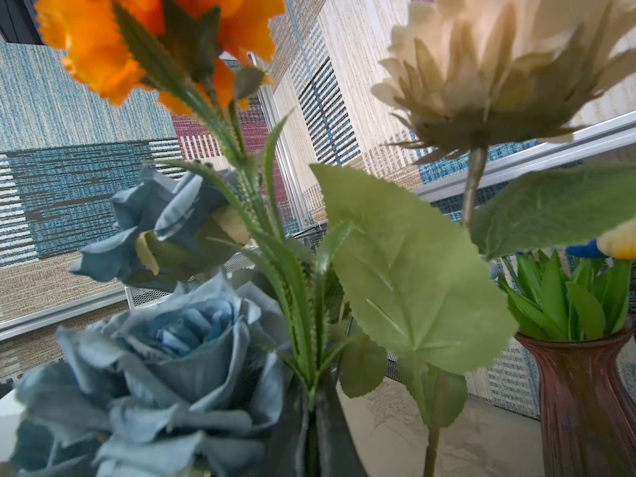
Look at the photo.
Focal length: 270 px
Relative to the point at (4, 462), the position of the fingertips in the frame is higher.
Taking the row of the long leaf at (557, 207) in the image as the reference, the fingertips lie below it.
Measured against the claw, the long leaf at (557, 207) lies right.
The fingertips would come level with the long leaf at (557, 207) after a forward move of 3cm.
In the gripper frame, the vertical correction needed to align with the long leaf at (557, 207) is 5cm up.
